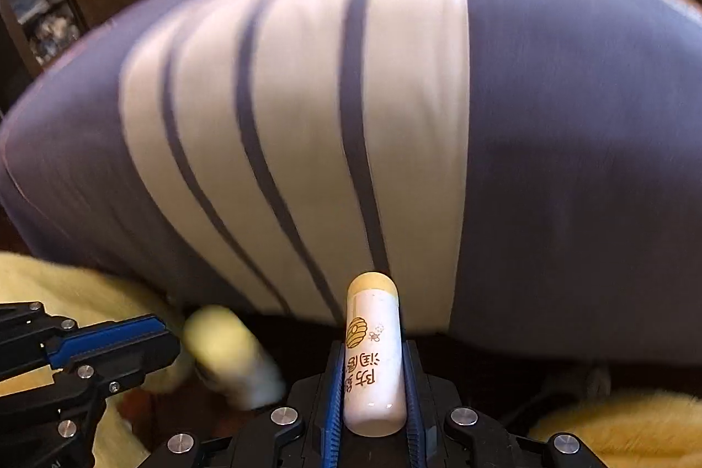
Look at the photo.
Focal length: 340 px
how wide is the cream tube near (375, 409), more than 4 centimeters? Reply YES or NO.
NO
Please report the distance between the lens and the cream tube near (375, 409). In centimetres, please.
9.2 centimeters
